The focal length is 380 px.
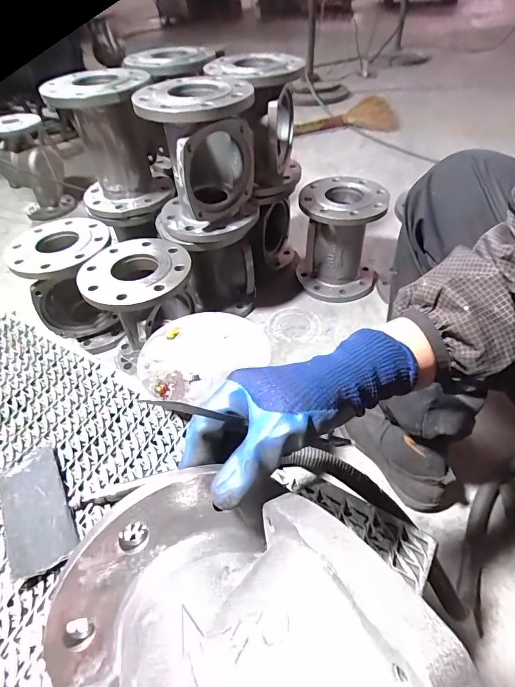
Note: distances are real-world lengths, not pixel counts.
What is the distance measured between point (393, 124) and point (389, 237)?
1.061 meters

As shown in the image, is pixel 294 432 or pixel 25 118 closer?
pixel 294 432

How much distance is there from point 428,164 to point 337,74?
4.381 ft

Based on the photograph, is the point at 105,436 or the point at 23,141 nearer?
the point at 105,436

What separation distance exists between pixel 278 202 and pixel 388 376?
28.21 inches

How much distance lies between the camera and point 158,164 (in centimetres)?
89.7

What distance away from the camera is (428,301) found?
27.6 cm

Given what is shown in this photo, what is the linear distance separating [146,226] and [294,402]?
27.06 inches

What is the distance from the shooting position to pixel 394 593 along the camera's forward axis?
14.4cm

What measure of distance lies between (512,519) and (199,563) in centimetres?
53.5

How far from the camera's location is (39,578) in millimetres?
353

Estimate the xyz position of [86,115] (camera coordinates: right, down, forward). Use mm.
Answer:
(-307, -409, 681)

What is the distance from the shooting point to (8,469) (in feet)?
1.406

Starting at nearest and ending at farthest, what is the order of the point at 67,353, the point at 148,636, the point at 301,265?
the point at 148,636, the point at 67,353, the point at 301,265

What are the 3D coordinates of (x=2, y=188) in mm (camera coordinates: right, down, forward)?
(-899, -547, 1335)

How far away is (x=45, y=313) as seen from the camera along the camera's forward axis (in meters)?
0.747

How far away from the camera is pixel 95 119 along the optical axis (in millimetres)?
684

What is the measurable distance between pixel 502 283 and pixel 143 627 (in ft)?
1.003

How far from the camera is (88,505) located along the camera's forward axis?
40.3 cm

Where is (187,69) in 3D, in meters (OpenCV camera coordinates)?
(-0.142, -0.554, 0.765)

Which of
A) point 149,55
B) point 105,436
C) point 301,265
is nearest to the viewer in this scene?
point 105,436

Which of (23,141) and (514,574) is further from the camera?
(23,141)

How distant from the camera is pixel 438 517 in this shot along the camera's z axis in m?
0.566
